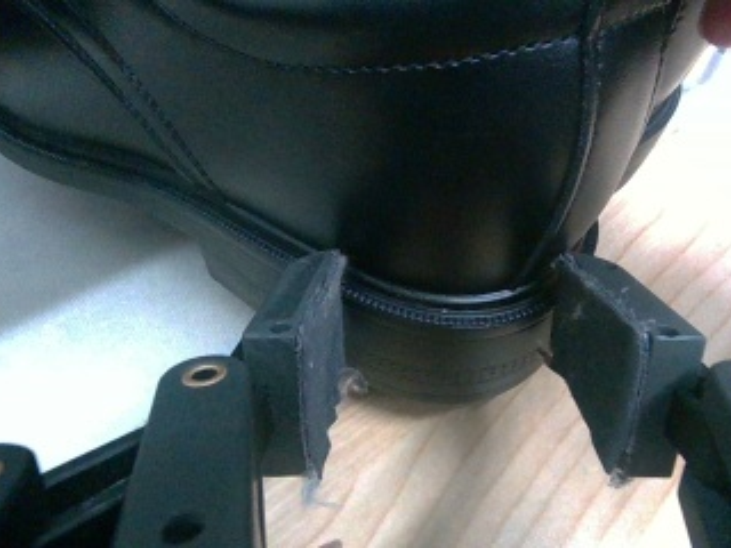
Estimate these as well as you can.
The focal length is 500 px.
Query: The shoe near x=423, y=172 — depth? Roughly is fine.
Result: 9 cm.
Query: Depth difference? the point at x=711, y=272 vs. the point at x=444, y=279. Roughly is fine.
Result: 7 cm.
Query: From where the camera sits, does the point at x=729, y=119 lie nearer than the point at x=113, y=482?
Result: No.
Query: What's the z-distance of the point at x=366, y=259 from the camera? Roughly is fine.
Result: 10 cm.
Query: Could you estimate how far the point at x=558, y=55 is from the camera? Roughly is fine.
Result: 7 cm.
